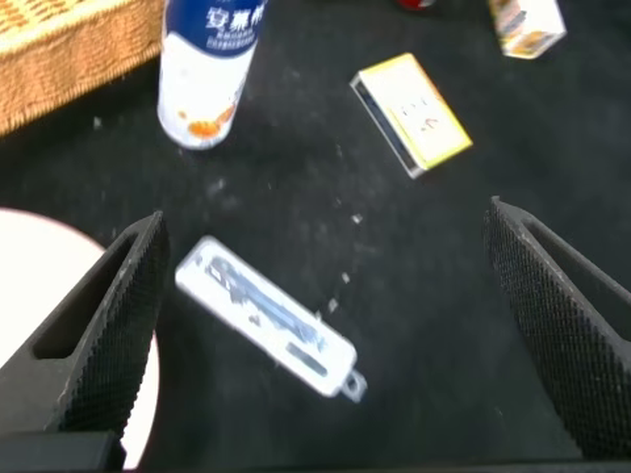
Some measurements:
Which is closer: point 454,364, point 44,277? Answer: point 44,277
distance point 598,29 and point 630,364 Answer: about 59.9cm
As seen in the photo, which lies farther from the camera: point 500,418 or point 598,29? Answer: point 598,29
